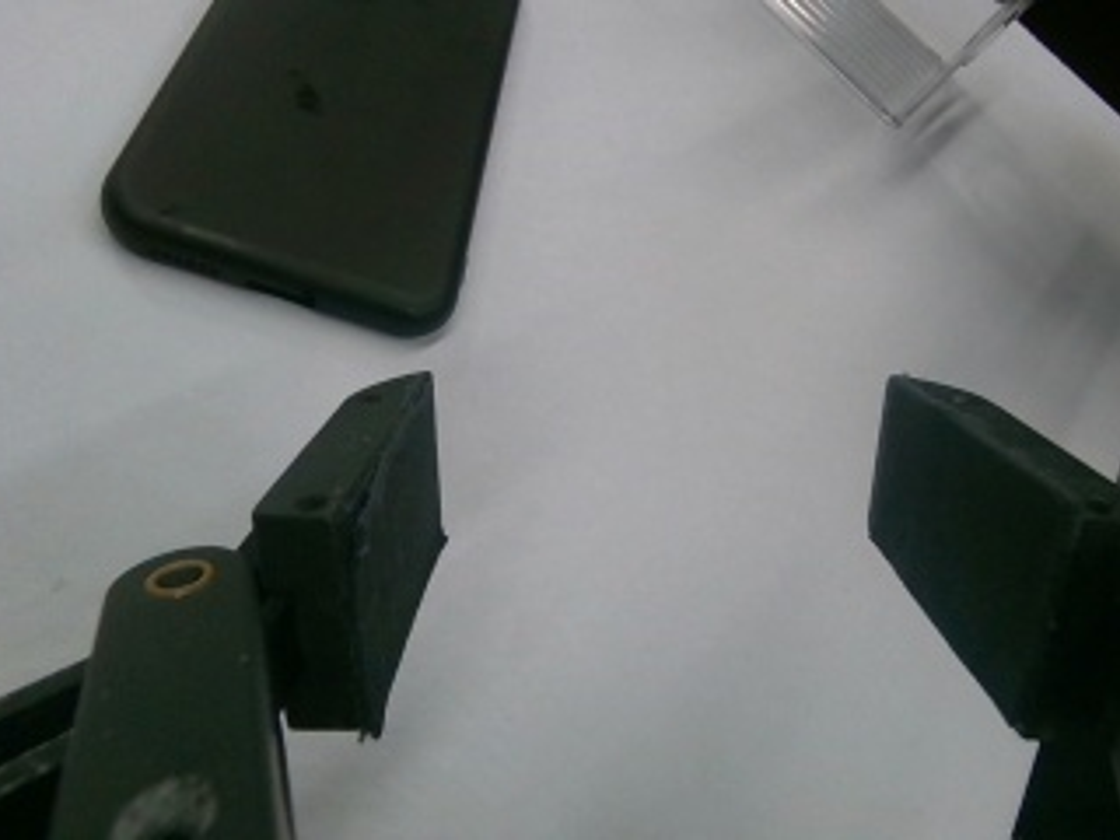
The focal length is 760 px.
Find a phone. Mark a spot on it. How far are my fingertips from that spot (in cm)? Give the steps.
Where the fingertips would meet: at (648, 434), depth ≈ 11.2 cm
Phone: at (295, 180), depth ≈ 17.7 cm
Forward = object depth − fingertip depth = 17.7 − 11.2 = 6.5 cm
Right of the fingertips ≈ -7.7 cm
Down from the fingertips ≈ -5.8 cm
Distance = √(forward² + right² + down²) = √(6.5² + (-7.7)² + (-5.8)²) = 11.6 cm
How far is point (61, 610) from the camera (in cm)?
12.8
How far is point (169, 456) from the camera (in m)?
0.147
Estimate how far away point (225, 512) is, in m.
0.146
